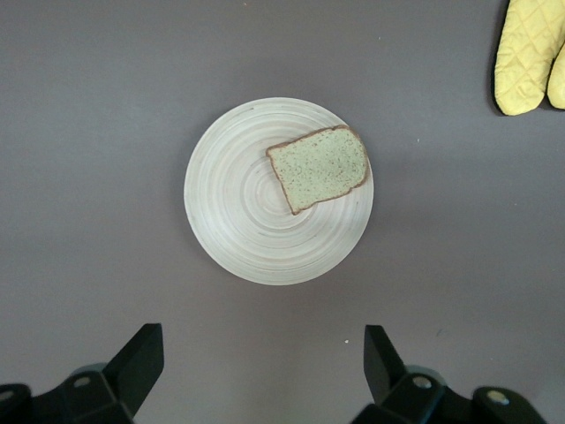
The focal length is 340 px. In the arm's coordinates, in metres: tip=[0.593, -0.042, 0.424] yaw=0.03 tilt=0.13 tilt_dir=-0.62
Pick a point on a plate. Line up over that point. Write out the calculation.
Plate: pixel (242, 221)
Where the gripper would land: (254, 212)
Offset right in the image ≈ -0.019 m
Offset up in the image ≈ -0.013 m
Image right, in the arm's axes = (cos(yaw), sin(yaw)) = (cos(0.03), sin(0.03)) = (1.000, 0.030)
Image up, in the arm's axes = (-sin(yaw), cos(yaw)) = (-0.030, 1.000)
Move = offset right × image right + offset up × image up = -0.019 × (1.000, 0.030) + (-0.013) × (-0.030, 1.000) = (-0.019, -0.014) m
Goal = tip + move = (0.593, -0.042) + (-0.019, -0.014) = (0.574, -0.056) m
Length of the move = √((-0.019)² + (-0.014)²) = 0.024 m
Already lined up (within 0.02 m)? 0.024 ≥ 0.02, so no
